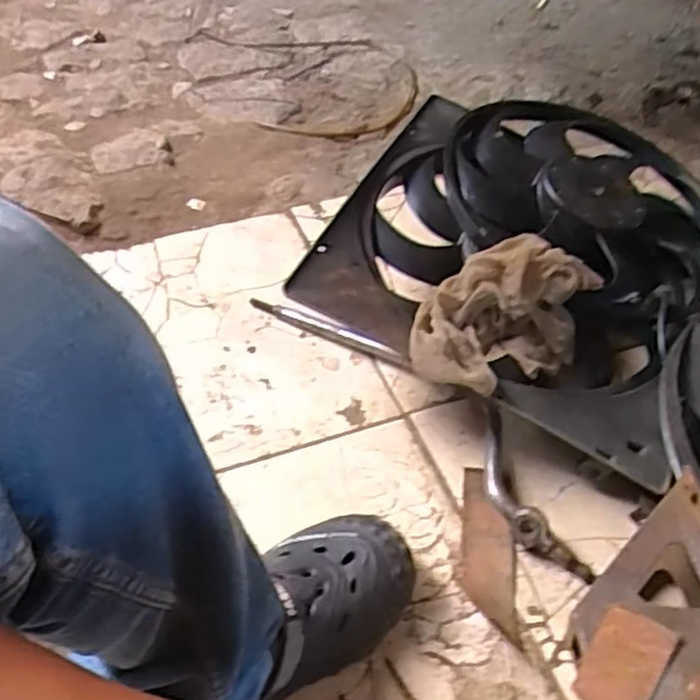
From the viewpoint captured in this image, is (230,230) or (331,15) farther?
(331,15)

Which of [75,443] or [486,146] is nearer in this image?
[75,443]

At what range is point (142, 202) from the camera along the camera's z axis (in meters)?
0.94

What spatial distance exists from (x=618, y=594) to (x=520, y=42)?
963 mm

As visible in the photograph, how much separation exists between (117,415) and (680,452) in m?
0.51

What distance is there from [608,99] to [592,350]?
20.15 inches

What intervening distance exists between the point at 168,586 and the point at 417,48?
1.07m

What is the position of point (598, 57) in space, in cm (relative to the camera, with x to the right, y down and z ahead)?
(41.0, -48.1, 114.7)

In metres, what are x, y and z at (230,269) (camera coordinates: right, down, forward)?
(-0.151, -0.102, 0.883)

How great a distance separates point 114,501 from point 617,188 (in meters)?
0.71

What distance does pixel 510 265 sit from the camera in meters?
0.69

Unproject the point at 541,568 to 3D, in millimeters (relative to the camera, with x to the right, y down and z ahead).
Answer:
(174, 199, 634)

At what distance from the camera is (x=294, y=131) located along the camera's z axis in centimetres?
108.3

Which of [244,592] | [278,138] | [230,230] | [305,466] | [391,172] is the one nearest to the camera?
[244,592]

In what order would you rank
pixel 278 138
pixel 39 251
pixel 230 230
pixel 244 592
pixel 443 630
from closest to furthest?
pixel 39 251, pixel 244 592, pixel 443 630, pixel 230 230, pixel 278 138

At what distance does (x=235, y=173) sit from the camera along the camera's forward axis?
1012 millimetres

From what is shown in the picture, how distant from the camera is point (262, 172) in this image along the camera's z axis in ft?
3.32

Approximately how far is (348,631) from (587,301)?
0.42 m

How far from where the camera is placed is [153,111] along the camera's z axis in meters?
1.11

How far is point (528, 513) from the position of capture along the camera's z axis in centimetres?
62.9

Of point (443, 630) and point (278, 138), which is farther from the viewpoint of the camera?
point (278, 138)

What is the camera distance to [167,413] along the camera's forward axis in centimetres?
31.5

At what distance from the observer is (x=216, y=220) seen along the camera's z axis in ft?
3.11
